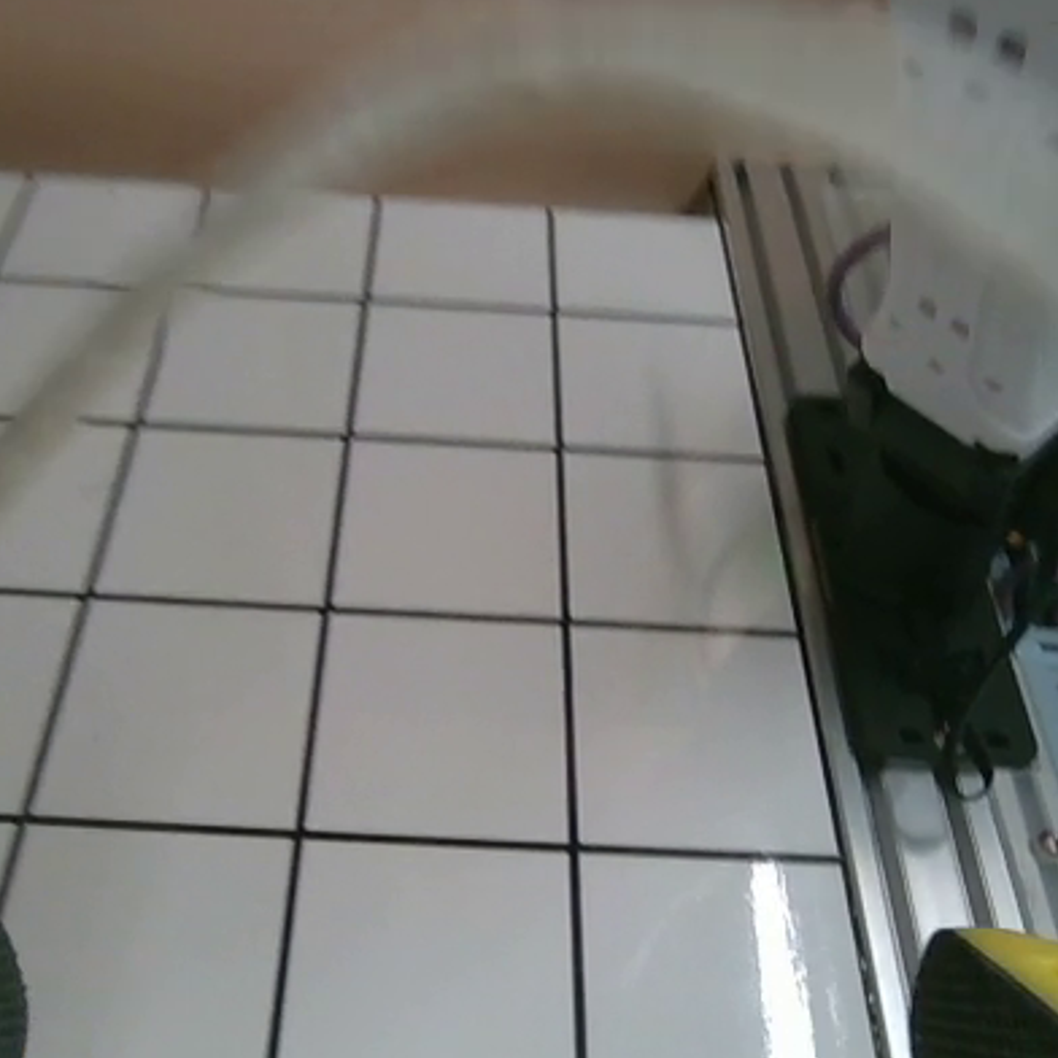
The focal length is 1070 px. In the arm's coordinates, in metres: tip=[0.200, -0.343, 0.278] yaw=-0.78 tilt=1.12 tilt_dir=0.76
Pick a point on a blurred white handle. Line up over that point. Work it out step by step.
Blurred white handle: at (31, 449)
Going straight down, the gripper lands: below the image
Gap right in the image ≈ -0.180 m
Gap up in the image ≈ 0.316 m
Image right, in the arm's axes = (cos(yaw), sin(yaw)) = (cos(-0.78), sin(-0.78)) = (0.711, -0.703)
Image up, in the arm's axes = (-sin(yaw), cos(yaw)) = (0.703, 0.711)
Move = gap right × image right + gap up × image up = -0.180 × (0.711, -0.703) + 0.316 × (0.703, 0.711) = (0.094, 0.351) m
Target = tip + move = (0.200, -0.343) + (0.094, 0.351) = (0.294, 0.008) m
Distance to move = √(0.094² + 0.351²) = 0.363 m
Already lined up (within 0.02 m)? 0.363 ≥ 0.02, so no
